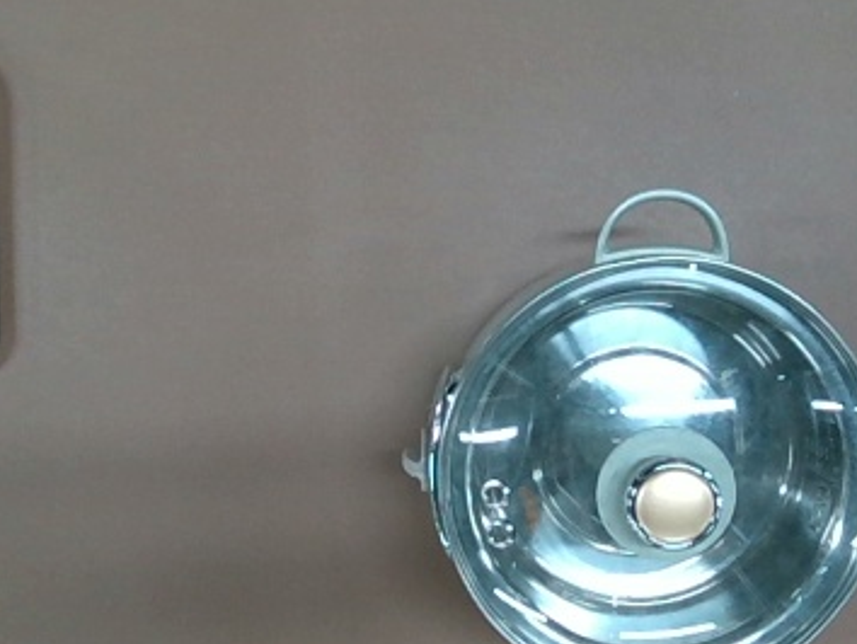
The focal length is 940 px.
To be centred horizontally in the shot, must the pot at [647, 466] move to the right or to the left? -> left
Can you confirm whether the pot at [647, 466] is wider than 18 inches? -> no
